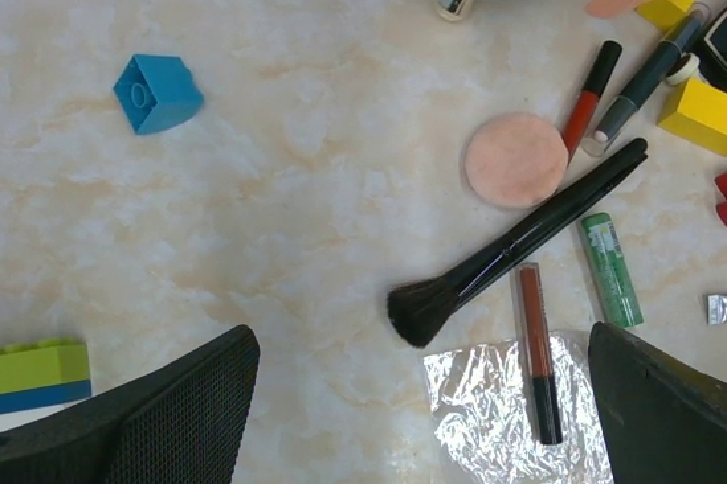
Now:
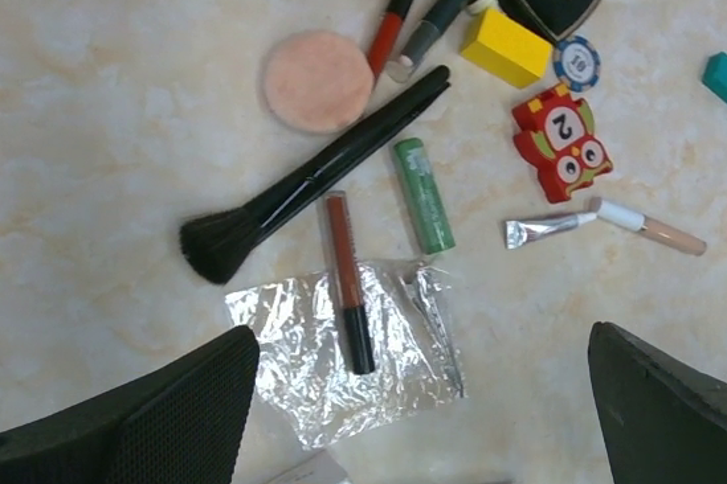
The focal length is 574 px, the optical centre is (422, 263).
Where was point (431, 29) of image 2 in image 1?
[627, 104]
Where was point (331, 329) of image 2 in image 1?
[520, 397]
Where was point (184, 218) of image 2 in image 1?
[392, 286]
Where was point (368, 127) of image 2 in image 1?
[561, 202]
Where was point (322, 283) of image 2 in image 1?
[513, 351]
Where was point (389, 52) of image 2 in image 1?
[585, 128]
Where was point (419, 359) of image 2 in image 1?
hidden
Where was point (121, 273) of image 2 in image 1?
[337, 332]
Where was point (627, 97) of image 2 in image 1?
out of view
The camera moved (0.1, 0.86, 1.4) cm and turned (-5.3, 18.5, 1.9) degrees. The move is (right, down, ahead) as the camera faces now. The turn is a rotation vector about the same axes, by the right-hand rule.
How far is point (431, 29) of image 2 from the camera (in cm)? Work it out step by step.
Match in image 1: (627, 104)
Lens distortion: small
Corrected for the turn = (627, 104) rotated by (5.3, -18.5, -1.9) degrees = (431, 52)
Disparity in y = 52 − 29 = 23 px
Pixels from centre = 52 − 263 = -211 px
Depth = (focal length × move down − pixels from centre × move ahead) / disparity = (574 × 0.86 − (-211) × 1.4) / 23 = (493.64 − (-295.4)) / 23 = 789.04 / 23 = 34.3 cm
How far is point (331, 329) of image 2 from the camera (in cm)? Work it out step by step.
Match in image 1: (520, 397)
Lens distortion: small
Corrected for the turn = (520, 397) rotated by (5.3, -18.5, -1.9) degrees = (336, 341)
Disparity in y = 341 − 329 = 12 px
Pixels from centre = 341 − 263 = 78 px
Depth = (focal length × move down − pixels from centre × move ahead) / disparity = (574 × 0.86 − 78 × 1.4) / 12 = (493.64 − 109.2) / 12 = 384.44 / 12 = 32.0 cm
